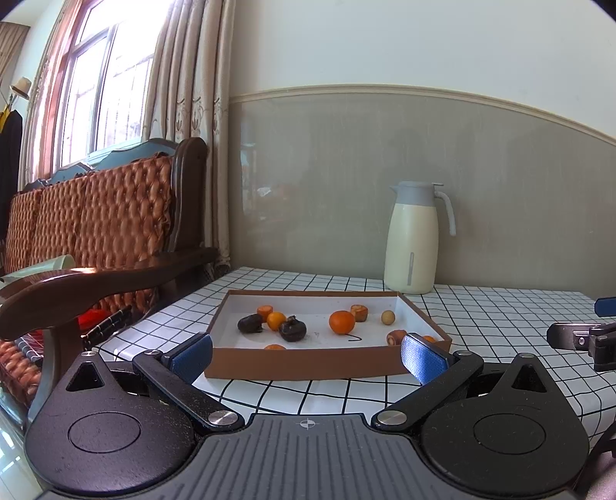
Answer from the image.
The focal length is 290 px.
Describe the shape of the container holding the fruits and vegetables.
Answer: shallow and rectangular
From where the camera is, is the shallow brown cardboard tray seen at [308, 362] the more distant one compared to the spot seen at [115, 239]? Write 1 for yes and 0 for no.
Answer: 0
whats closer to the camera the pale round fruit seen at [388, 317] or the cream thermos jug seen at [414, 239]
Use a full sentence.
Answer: Of the pale round fruit seen at [388, 317] and the cream thermos jug seen at [414, 239], the camera is closer to the pale round fruit.
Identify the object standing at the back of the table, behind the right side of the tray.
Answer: It is a cream thermos jug with a gray lid and handle.
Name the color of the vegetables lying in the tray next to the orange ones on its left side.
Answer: Black
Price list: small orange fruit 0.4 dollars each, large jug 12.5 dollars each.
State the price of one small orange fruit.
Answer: One small orange fruit costs 0.4 dollars.
